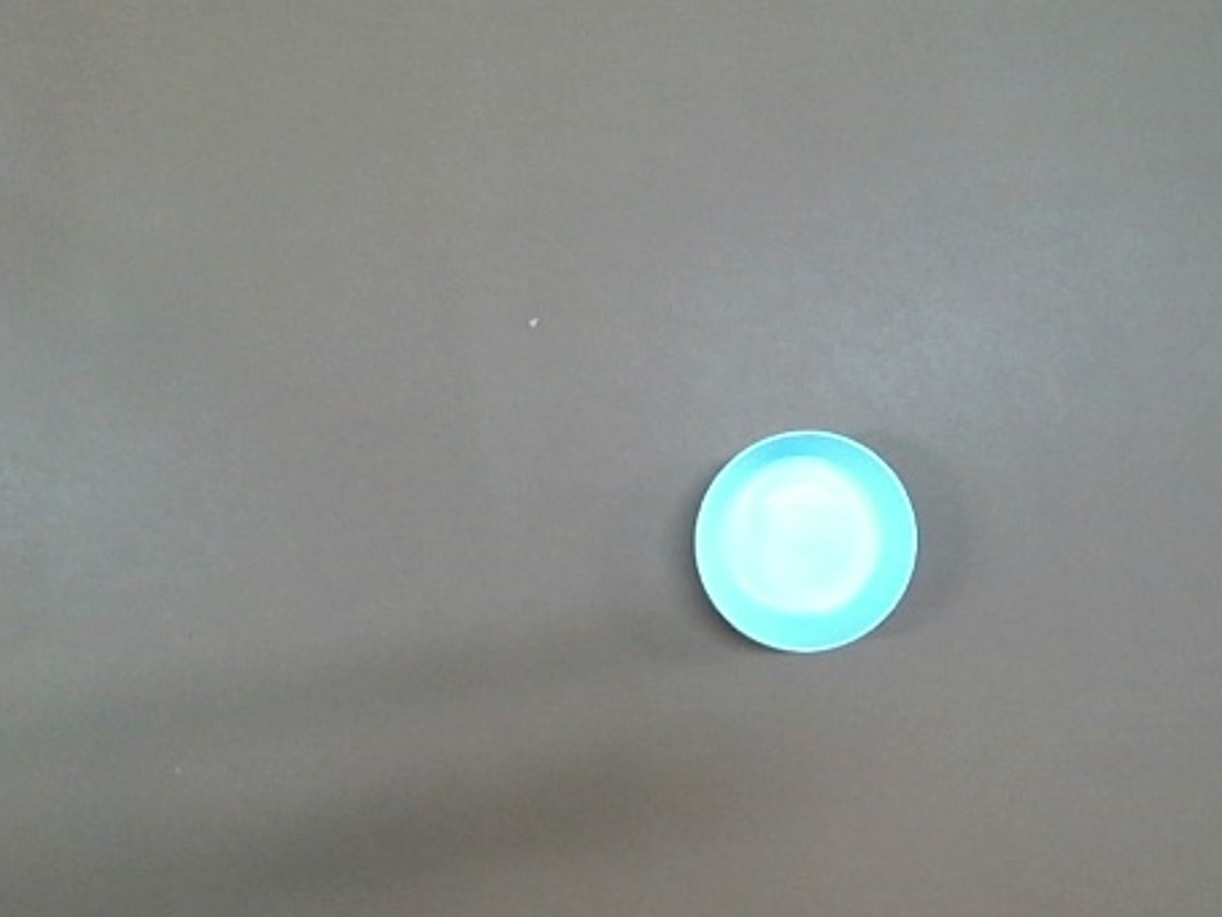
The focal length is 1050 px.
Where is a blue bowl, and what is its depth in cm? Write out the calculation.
Pixel: (805, 524)
Edges: (806, 432), (806, 651)
Size in the image = 651 - 432 = 219 px
True size ≈ 12.1 cm
Distance from the camera = focal length × true size / size in the image = 1050 × 12.1 / 219 = 58.0 cm
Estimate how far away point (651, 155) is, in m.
0.579
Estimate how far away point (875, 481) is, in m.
0.574
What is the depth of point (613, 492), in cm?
60.3
